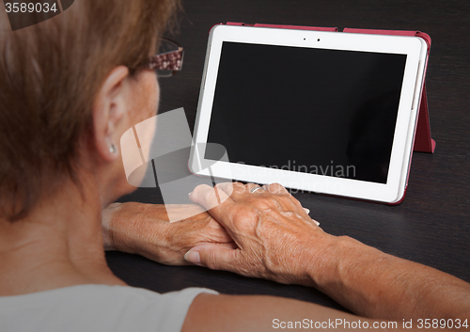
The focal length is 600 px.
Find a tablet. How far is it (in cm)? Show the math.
Pixel: (309, 110)
Opposite edges: (198, 104), (416, 116)
Size in pixels = √((416 - 198)² + (116 - 104)²) = 218 px
True size ≈ 25.0 cm
Distance = focal length × true size / size in pixels = 600 × 25.0 / 218 = 68.8 cm
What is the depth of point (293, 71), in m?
0.69
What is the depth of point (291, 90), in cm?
69.0
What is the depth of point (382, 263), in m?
0.56
